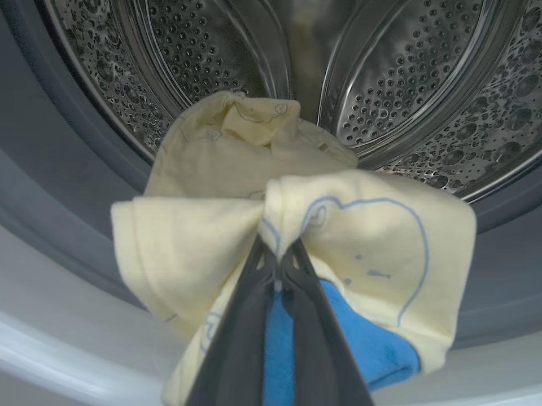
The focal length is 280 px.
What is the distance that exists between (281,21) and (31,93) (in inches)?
13.25

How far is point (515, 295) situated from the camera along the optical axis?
0.108m

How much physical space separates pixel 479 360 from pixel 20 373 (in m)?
0.234

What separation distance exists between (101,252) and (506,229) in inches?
7.17

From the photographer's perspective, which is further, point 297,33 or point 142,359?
point 297,33

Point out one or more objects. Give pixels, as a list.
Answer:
- soft yellow clothes (367, 225)

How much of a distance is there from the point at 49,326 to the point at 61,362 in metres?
0.026

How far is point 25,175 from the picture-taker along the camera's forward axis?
0.094m

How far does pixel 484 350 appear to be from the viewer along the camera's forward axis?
0.126m

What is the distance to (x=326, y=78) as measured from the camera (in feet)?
1.287

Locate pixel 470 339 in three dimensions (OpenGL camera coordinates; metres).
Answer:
(0.086, -0.059, -0.115)

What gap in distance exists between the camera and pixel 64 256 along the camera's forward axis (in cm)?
10.6

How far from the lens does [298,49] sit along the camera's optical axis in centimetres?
37.4

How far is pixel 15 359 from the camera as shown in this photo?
0.458 ft

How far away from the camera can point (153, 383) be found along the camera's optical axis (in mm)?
164

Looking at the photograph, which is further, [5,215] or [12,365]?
[12,365]

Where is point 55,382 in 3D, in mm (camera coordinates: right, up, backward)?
(-117, -98, -147)
